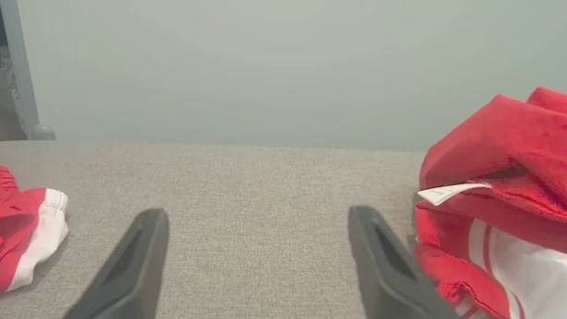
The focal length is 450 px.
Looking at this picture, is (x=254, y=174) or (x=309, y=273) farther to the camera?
(x=254, y=174)

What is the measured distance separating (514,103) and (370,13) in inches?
18.12

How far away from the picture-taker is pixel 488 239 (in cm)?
29.3

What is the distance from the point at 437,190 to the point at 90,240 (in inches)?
8.81

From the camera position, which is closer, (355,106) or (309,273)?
(309,273)

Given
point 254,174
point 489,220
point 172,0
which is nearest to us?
point 489,220

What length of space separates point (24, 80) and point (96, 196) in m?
0.463

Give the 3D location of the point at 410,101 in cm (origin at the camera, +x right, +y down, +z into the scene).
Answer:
(20.4, -9.2, 74.7)

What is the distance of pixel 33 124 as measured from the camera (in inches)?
29.08

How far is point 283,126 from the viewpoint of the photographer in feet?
2.477

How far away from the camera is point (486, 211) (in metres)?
0.241

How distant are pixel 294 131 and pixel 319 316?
52.1 centimetres

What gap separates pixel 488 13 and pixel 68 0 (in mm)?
613

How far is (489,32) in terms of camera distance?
69.9 centimetres

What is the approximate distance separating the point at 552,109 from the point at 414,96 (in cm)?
50.9

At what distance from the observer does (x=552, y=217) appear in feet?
0.673

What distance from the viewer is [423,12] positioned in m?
0.678

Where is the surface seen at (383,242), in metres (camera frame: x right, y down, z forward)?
(0.020, 0.017, 0.094)

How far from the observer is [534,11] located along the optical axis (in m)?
0.689

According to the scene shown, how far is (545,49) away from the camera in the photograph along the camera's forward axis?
71.8 centimetres

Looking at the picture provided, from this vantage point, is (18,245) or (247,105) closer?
(18,245)

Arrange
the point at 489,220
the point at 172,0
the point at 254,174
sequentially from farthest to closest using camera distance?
the point at 172,0 > the point at 254,174 > the point at 489,220

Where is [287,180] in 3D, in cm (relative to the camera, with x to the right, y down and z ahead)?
(0.3, 1.9, 39.4)
